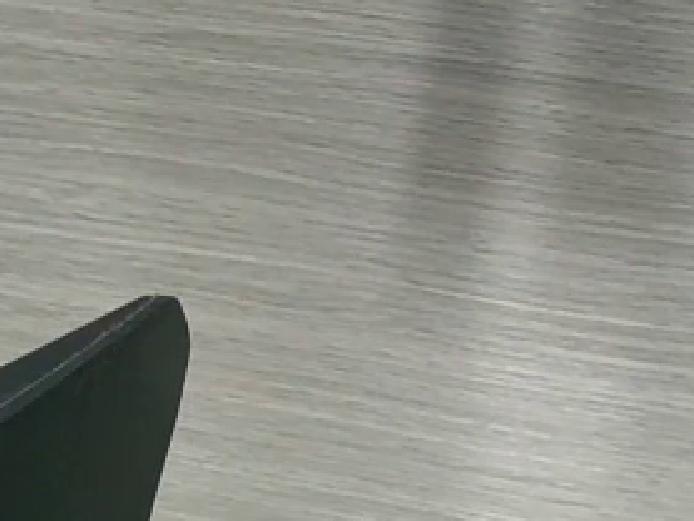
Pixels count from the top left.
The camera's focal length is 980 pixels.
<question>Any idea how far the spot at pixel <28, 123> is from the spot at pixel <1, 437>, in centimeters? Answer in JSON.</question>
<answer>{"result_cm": 22.7}</answer>
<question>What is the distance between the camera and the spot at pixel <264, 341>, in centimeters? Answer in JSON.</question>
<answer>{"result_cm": 30.0}</answer>
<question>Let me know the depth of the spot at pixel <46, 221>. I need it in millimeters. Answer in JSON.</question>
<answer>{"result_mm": 314}</answer>
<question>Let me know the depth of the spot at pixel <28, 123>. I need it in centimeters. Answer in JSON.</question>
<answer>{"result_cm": 31.0}</answer>
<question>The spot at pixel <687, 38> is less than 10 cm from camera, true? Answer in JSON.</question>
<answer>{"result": false}</answer>
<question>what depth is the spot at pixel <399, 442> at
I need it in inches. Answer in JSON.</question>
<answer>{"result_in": 11.6}</answer>
